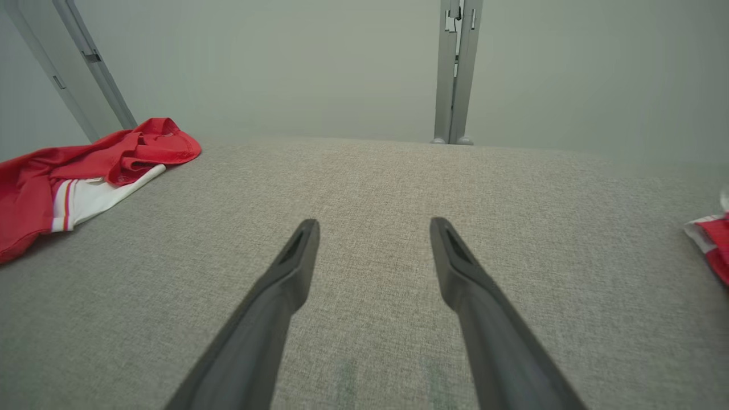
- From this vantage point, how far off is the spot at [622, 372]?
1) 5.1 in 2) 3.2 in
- 1) 5.1 in
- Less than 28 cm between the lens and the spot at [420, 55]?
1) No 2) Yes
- 1) No
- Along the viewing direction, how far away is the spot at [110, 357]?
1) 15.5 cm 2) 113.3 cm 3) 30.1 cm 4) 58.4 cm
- 1) 15.5 cm
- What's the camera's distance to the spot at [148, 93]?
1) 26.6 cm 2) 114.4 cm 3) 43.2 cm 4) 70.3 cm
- 4) 70.3 cm
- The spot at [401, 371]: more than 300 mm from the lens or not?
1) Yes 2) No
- 2) No
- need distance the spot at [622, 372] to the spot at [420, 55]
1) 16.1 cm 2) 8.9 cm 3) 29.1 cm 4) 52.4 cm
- 4) 52.4 cm
